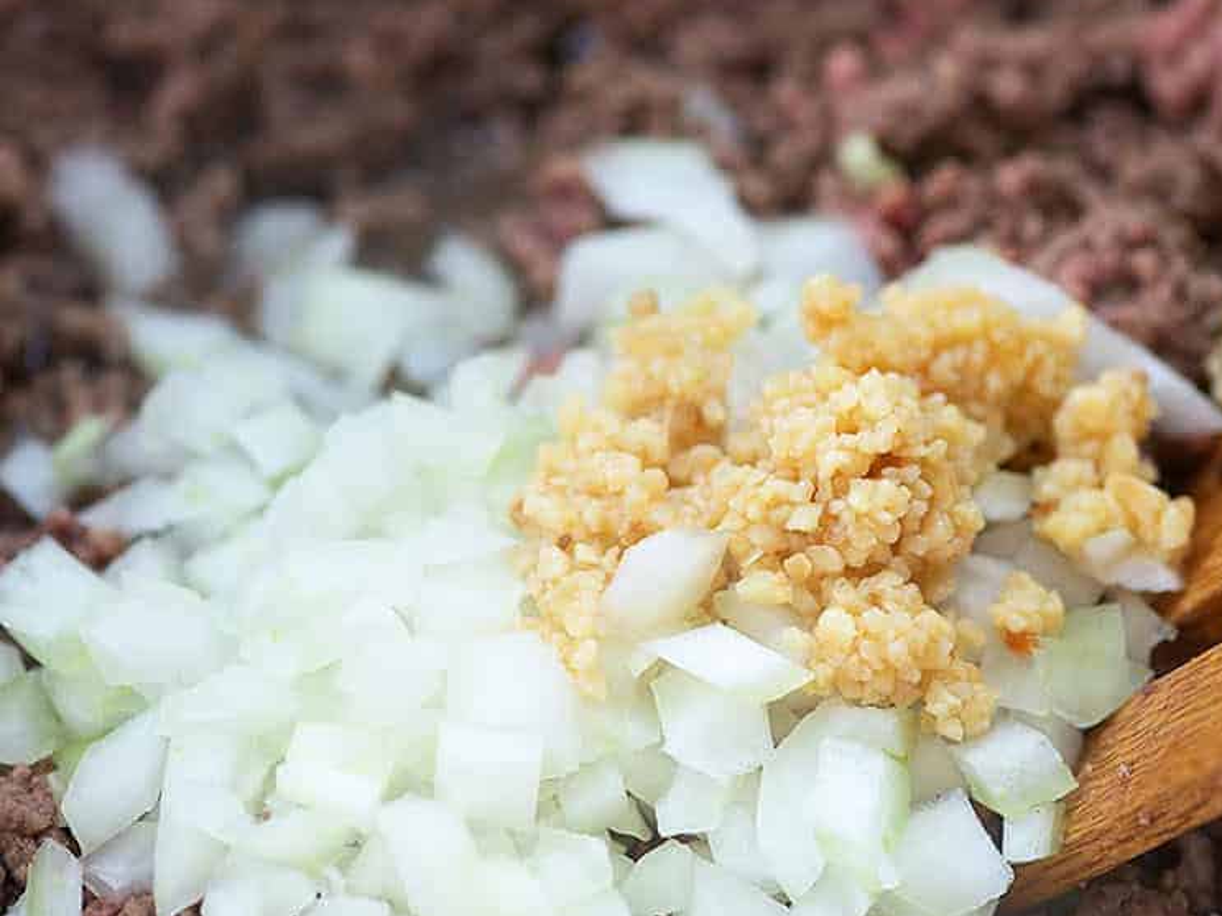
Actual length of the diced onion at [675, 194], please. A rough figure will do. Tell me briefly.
It's 2 cm long.

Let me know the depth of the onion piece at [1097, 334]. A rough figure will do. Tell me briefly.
I'd say 34 cm.

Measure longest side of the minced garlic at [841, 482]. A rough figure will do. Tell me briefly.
I make the minced garlic at [841, 482] about 6 cm.

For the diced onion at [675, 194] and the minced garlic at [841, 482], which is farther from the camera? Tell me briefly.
That would be the diced onion.

